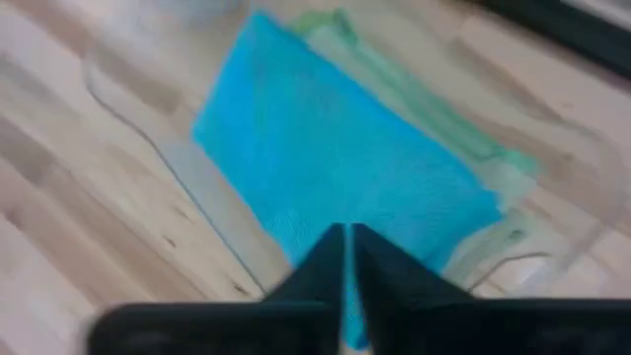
Compared with the spot at <208, 248>, is the spot at <545, 205> closer to the camera? Reply YES or NO.
YES
Estimate the camera's range to the spot at <352, 102>. I need it in m. Reply in plain English.
About 0.204 m from the camera.
Along the viewing direction, how far away is the spot at <412, 40>? I need it in m. Reply in plain English.
It's 0.263 m away.
Depth to the spot at <552, 159>, please. I need it in m. Reply in plain English.
I'd estimate 0.237 m.
More than 0.4 m between the camera and the spot at <337, 193>? Reply YES or NO.
NO
How far is the spot at <580, 229> from me, looking through this camera? I need it in m. Reply in plain English.
0.229 m or so.
distance the spot at <337, 193> and the spot at <208, 248>
I need it in m. Reply in plain English.
My estimate is 0.140 m.
What is the Euclidean distance between the spot at <552, 159> and the spot at <580, 229>? I need it in m. Reply in plain English.
Looks like 0.054 m.
